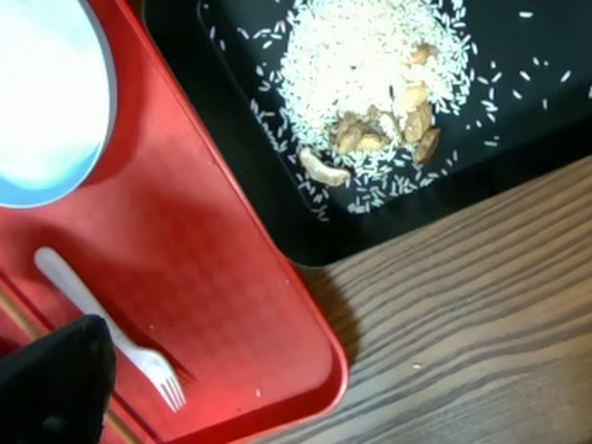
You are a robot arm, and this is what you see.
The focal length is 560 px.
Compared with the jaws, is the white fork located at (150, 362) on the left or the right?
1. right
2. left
2
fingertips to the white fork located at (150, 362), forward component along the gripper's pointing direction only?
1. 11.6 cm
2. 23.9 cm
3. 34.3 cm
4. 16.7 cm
2
